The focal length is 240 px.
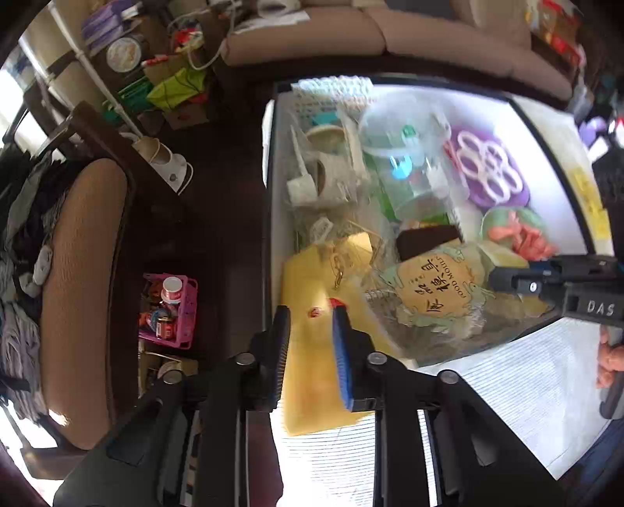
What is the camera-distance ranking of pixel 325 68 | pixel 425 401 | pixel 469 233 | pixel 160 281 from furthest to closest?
1. pixel 325 68
2. pixel 160 281
3. pixel 469 233
4. pixel 425 401

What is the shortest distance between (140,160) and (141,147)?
0.27 metres

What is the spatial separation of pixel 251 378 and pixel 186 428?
3.0cm

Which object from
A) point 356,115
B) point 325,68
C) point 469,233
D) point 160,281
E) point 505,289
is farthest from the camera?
point 325,68

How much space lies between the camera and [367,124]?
22.9 cm

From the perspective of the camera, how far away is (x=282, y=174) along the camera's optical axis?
203 mm

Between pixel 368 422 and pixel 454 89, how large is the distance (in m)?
0.40

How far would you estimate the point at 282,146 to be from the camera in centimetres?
21.2

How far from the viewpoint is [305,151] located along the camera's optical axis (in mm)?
230

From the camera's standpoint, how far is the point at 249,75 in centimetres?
74.6

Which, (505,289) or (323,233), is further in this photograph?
(323,233)

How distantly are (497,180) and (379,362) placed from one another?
289 mm

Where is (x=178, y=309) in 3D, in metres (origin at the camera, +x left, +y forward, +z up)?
(0.370, 0.589, -0.163)

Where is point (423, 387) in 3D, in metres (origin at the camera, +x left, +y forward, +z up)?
(-0.038, 0.064, -0.045)

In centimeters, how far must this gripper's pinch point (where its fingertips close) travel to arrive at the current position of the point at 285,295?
3.0

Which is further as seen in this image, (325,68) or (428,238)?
(325,68)

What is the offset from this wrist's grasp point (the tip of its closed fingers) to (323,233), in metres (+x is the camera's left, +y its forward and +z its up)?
(-0.013, 0.096, 0.051)

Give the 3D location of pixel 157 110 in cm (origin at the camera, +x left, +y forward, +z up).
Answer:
(82.1, 93.9, 75.8)

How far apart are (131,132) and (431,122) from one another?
1.12m

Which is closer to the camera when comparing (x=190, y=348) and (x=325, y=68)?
(x=190, y=348)

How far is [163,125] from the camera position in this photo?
1.05m

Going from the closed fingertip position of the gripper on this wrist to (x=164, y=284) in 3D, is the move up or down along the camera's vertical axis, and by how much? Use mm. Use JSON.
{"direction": "down", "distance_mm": 57}

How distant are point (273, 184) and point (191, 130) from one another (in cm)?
115.4

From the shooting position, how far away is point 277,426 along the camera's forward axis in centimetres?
20.5

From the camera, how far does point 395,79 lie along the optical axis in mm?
216

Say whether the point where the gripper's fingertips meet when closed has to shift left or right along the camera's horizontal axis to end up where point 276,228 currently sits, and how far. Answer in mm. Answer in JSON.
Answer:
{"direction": "left", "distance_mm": 25}

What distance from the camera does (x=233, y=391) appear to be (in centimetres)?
6.1
